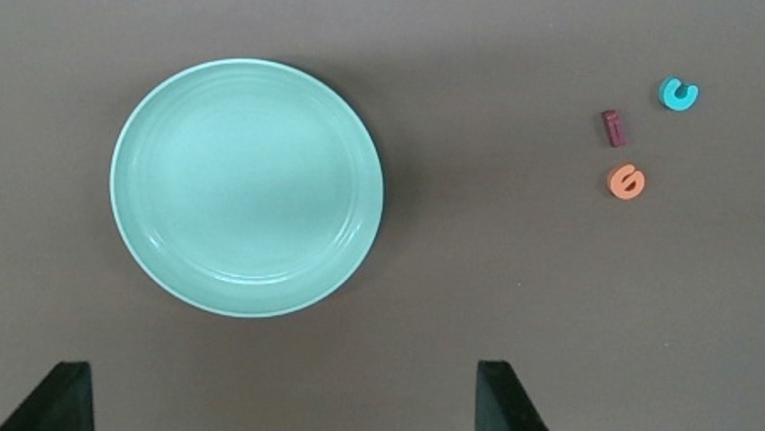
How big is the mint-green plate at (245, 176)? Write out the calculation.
Real size ≈ 19.7 cm
Edge pixels: (111, 187), (383, 187)
Size in pixels = 383 - 111 = 272 px
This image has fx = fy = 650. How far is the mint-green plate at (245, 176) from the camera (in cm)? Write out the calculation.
Distance from the camera = focal length × real size / size in pixels = 650 × 19.7 / 272 = 47.1 cm
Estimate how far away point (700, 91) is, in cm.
47.5
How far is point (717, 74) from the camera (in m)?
0.472
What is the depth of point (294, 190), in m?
0.490
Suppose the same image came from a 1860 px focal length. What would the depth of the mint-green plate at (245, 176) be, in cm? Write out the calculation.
Distance from the camera = focal length × real size / size in pixels = 1860 × 19.7 / 272 = 134.7 cm
